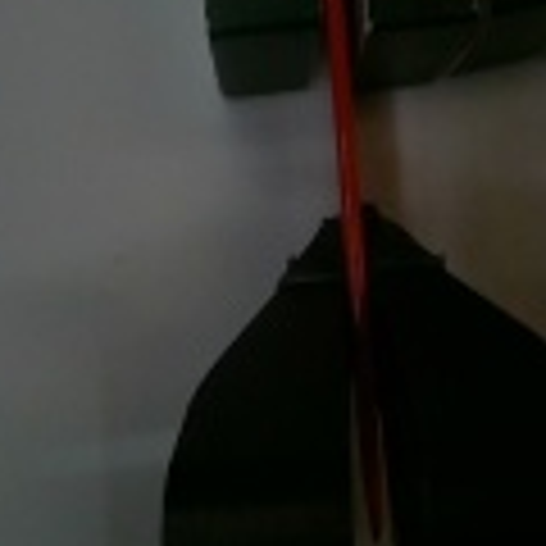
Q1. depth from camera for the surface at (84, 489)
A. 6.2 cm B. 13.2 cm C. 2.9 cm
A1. B

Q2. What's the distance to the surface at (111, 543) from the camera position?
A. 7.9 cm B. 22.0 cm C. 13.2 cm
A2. C

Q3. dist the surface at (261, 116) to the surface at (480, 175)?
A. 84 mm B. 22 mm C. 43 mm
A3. C

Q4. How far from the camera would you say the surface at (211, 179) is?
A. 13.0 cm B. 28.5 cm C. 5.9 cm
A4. A

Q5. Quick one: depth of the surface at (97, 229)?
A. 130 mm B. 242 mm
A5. A

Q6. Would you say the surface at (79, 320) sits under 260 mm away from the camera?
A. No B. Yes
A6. B

